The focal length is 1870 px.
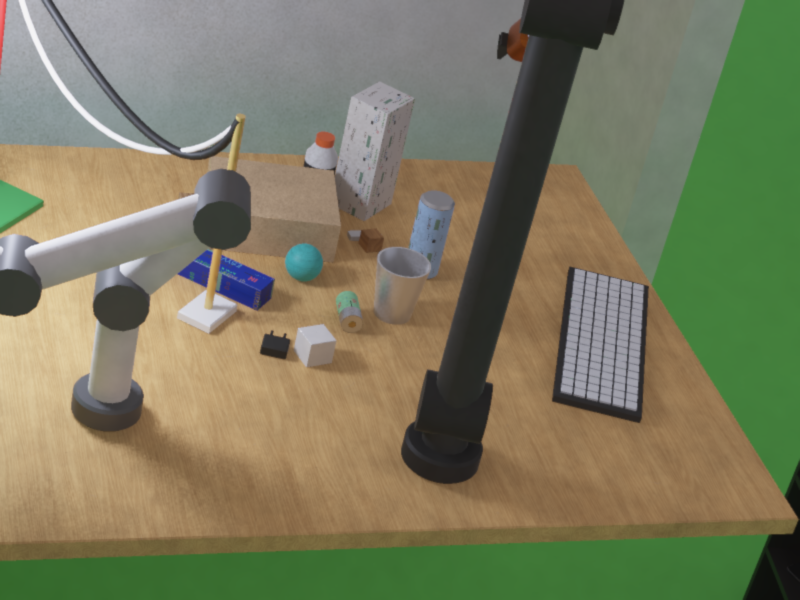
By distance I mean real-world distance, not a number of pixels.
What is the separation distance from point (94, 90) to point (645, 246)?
150.3 centimetres

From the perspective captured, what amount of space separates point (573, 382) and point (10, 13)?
108.2cm

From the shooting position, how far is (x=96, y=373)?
239.9 cm

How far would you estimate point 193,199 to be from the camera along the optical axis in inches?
89.54

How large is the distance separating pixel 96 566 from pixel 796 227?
2482mm

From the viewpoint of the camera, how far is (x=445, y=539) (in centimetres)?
240.9

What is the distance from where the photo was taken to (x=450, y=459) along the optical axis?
8.077 feet

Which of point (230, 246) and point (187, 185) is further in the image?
point (187, 185)

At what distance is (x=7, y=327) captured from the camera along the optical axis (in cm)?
256.6

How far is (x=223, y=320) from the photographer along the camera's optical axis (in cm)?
267.2

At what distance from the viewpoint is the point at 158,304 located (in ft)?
8.796

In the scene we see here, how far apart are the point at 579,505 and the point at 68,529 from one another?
68.1 centimetres

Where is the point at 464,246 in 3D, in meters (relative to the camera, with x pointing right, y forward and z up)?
(0.103, 2.977, 0.085)

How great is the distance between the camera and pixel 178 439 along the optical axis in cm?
244.0

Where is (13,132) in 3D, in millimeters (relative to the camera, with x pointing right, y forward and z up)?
(-643, 3107, 278)

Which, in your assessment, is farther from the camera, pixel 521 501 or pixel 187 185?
pixel 187 185

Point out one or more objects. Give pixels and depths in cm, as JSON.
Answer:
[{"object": "plug", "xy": [275, 345], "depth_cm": 262.6}, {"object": "box", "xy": [288, 208], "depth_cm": 283.5}]

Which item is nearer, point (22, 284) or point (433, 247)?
point (22, 284)
